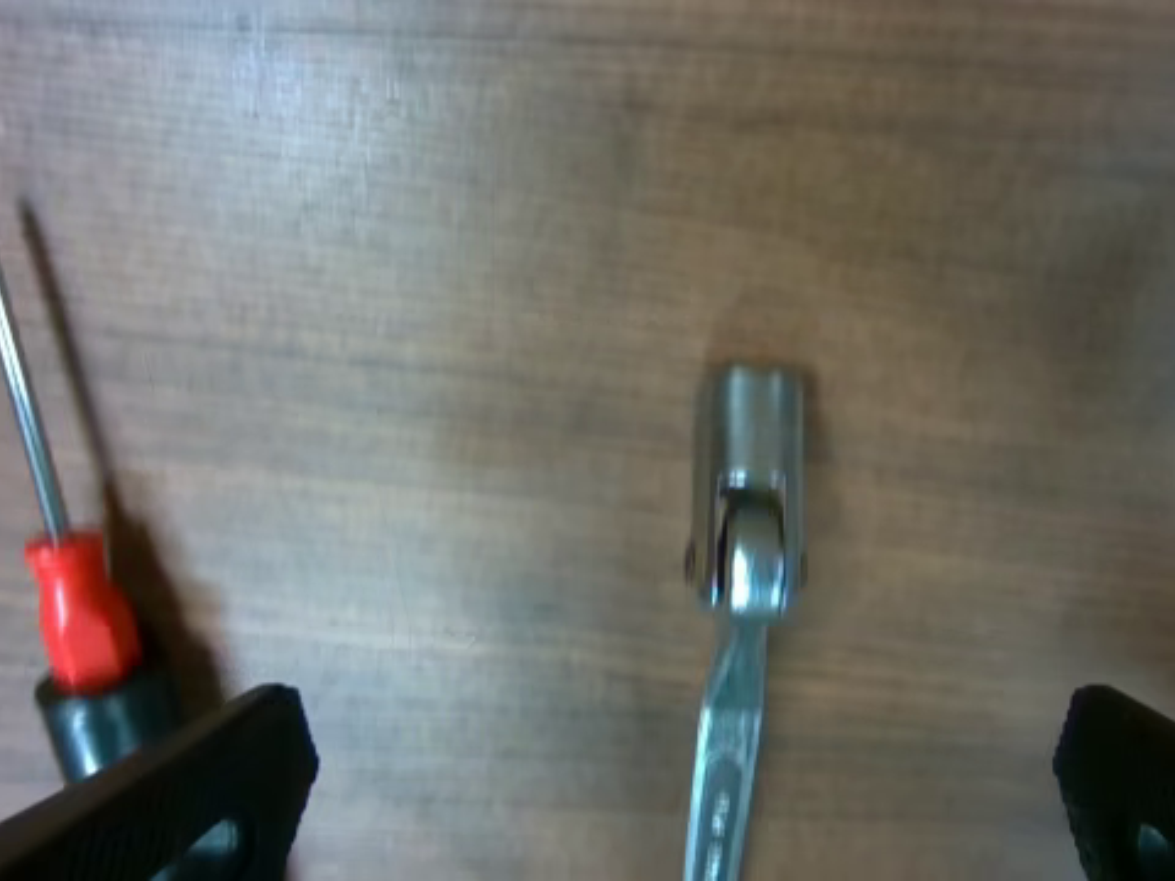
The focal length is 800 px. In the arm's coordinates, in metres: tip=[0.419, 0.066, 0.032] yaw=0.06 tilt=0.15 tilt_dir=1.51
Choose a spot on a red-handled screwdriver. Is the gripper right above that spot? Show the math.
Red-handled screwdriver: pixel (77, 600)
Where the gripper would land: (682, 561)
Offset right in the image: about -0.094 m
Offset up in the image: about 0.000 m
Image right, in the arm's axes = (cos(yaw), sin(yaw)) = (cos(0.06), sin(0.06)) = (0.998, 0.060)
Image up, in the arm's axes = (-sin(yaw), cos(yaw)) = (-0.060, 0.998)
Move = offset right * image right + offset up * image up = -0.094 * (0.998, 0.060) + 0.000 * (-0.060, 0.998) = (-0.094, -0.006) m
Target = tip + move = (0.419, 0.066) + (-0.094, -0.006) = (0.325, 0.060) m
Distance to move = sqrt((-0.094)^2 + (-0.006)^2) = 0.094 m
Lined up (within 0.02 m)? 0.094 >= 0.02, so no
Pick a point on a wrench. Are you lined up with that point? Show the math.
Wrench: pixel (750, 490)
Where the gripper would land: (682, 561)
Offset right in the image: about 0.009 m
Offset up in the image: about 0.020 m
Image right, in the arm's axes = (cos(yaw), sin(yaw)) = (cos(0.06), sin(0.06)) = (0.998, 0.060)
Image up, in the arm's axes = (-sin(yaw), cos(yaw)) = (-0.060, 0.998)
Move = offset right * image right + offset up * image up = 0.009 * (0.998, 0.060) + 0.020 * (-0.060, 0.998) = (0.008, 0.021) m
Target = tip + move = (0.419, 0.066) + (0.008, 0.021) = (0.427, 0.087) m
Distance to move = sqrt(0.008^2 + 0.021^2) = 0.022 m
Lined up (within 0.02 m)? 0.022 >= 0.02, so no
